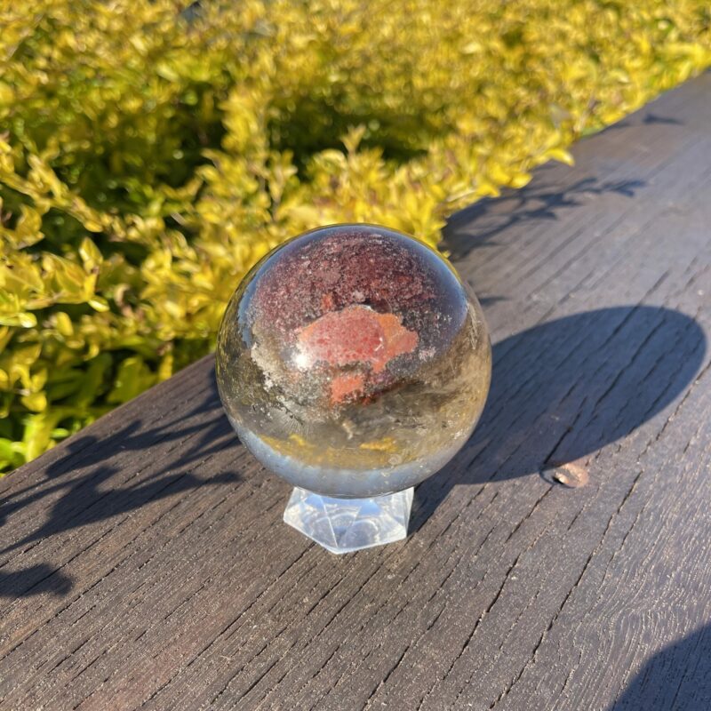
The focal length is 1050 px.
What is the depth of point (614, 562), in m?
0.28
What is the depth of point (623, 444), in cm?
32.2
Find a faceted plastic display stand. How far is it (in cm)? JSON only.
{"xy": [349, 519], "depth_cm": 29.3}
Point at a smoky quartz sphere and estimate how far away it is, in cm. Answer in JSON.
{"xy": [352, 361], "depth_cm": 24.5}
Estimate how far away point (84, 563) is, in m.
0.28
